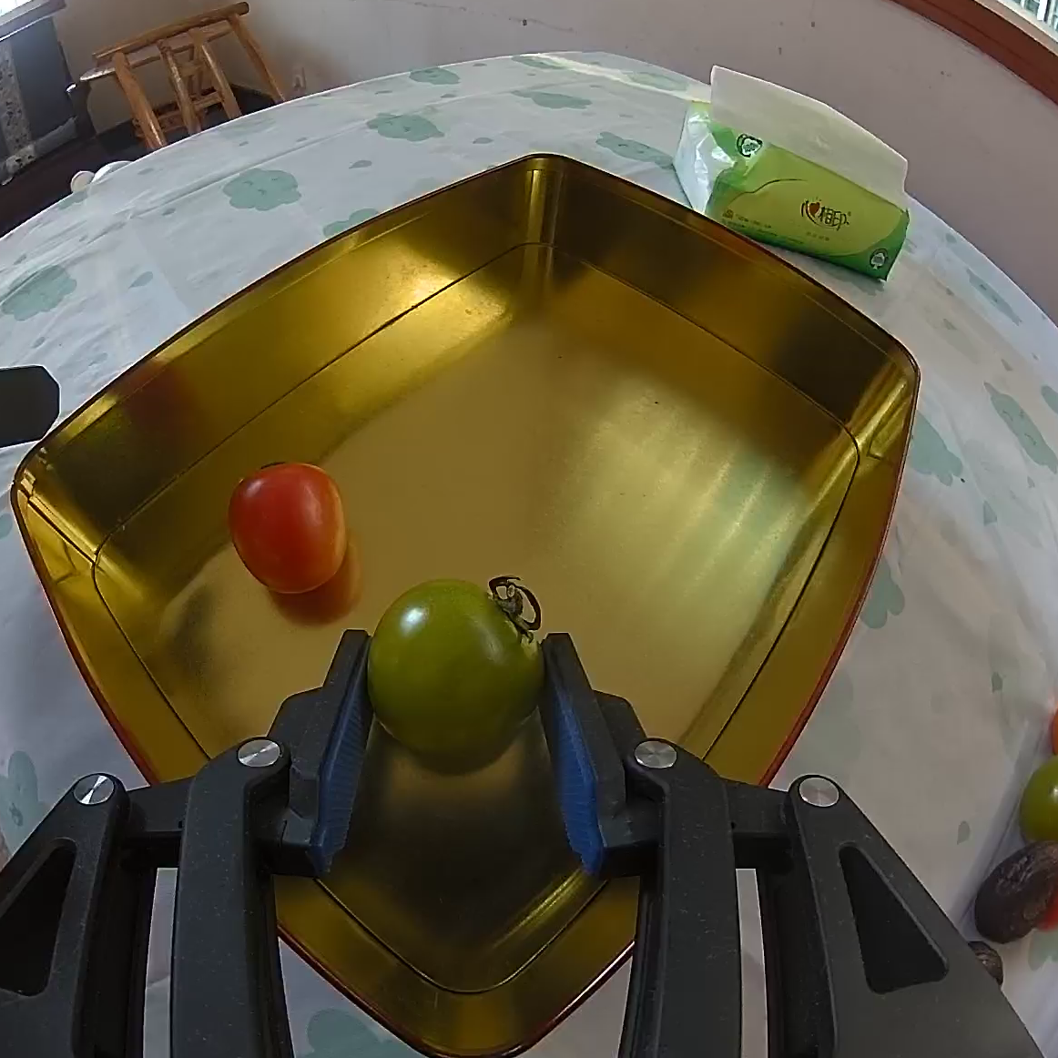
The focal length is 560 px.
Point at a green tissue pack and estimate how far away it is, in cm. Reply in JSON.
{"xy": [807, 195], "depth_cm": 22.4}
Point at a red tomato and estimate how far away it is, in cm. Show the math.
Pixel: (288, 527)
Edge pixels: (273, 465), (305, 593)
Span in the image = sqrt((305 - 273)^2 + (593 - 465)^2) = 132 px
Real span: about 3.4 cm
Depth = focal length * real span / span in the image = 560 * 3.4 / 132 = 14.4 cm
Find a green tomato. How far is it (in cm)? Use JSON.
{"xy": [453, 664], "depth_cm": 9.6}
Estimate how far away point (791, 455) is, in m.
0.180
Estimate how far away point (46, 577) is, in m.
0.103
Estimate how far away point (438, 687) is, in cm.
9.6
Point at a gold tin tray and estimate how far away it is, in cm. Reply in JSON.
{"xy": [634, 286], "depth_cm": 22.3}
